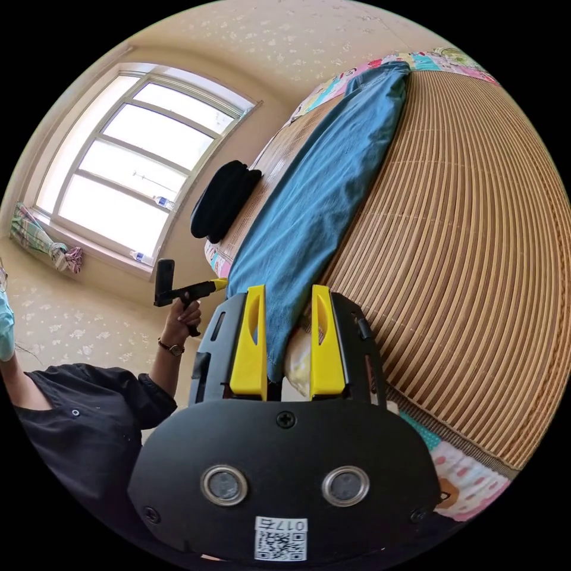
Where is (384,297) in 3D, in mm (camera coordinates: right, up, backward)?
(73, -4, -111)

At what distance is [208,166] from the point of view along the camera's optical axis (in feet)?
3.375

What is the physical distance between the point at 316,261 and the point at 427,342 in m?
0.124

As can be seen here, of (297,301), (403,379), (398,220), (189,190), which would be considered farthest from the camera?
(189,190)

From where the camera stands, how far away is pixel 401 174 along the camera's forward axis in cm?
12.0

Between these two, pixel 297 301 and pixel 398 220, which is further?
pixel 297 301

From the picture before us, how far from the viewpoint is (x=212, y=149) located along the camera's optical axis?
1104 mm

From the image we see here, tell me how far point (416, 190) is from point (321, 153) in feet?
0.753

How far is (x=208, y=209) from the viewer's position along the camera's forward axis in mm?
562

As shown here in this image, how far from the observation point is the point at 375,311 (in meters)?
0.114

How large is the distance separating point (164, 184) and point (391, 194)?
5.641 feet

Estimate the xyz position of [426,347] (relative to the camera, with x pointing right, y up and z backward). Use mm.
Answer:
(87, -34, -78)

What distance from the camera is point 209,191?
536mm

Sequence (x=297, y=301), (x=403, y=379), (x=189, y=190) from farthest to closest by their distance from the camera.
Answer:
1. (x=189, y=190)
2. (x=297, y=301)
3. (x=403, y=379)

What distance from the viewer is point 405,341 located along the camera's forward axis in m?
0.090

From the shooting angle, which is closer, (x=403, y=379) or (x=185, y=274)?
(x=403, y=379)

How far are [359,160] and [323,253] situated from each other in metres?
0.140

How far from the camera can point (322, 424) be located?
0.043m

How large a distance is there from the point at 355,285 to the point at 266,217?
26.5cm

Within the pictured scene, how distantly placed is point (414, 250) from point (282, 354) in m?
0.152

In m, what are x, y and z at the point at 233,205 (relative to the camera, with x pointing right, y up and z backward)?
(-0.204, 0.335, -0.583)

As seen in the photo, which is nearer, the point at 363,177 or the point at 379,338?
the point at 379,338

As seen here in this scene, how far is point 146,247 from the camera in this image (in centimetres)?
114.9
